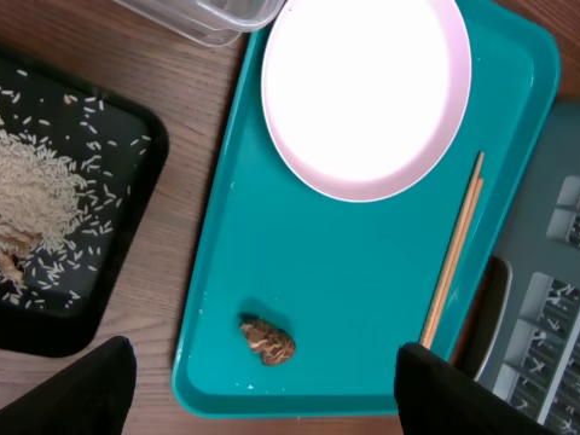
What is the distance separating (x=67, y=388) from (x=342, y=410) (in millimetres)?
410

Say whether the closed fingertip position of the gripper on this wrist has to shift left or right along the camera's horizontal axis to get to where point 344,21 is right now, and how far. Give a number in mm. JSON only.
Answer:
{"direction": "right", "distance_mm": 49}

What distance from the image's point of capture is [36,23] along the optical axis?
0.237 metres

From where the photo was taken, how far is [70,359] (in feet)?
1.005

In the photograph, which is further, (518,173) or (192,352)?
(518,173)

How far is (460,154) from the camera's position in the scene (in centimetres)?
39.2

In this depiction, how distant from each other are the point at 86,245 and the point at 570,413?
0.461 m

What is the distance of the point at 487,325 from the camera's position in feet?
1.456

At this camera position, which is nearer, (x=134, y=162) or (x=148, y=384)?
(x=134, y=162)

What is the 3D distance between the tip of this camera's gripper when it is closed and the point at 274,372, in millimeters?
314

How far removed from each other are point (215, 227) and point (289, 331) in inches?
5.21

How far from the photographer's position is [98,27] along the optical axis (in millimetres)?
251

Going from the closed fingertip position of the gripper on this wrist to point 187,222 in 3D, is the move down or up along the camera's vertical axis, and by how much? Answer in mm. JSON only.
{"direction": "up", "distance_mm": 29}

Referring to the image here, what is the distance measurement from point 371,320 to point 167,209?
23.9 centimetres

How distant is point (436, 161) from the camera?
36.1cm

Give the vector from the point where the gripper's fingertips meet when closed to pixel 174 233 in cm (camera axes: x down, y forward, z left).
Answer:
(-2.1, 21.5, 8.6)

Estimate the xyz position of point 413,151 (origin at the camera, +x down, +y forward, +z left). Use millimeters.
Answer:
(-60, 363, -112)

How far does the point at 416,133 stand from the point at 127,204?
10.01 inches

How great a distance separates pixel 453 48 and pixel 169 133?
0.248 m

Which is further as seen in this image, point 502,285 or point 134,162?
point 502,285

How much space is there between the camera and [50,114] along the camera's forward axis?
0.252 m

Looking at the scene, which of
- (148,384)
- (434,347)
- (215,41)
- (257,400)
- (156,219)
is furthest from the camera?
(434,347)

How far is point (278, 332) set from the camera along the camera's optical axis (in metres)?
0.355

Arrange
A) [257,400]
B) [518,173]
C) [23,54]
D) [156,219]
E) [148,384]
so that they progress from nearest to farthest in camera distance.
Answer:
[23,54] → [156,219] → [148,384] → [257,400] → [518,173]

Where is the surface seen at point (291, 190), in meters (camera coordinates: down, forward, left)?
(-0.023, 0.336, -0.001)

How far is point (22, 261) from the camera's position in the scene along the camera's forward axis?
0.268 meters

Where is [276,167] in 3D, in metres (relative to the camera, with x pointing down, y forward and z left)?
(-0.041, 0.325, 0.012)
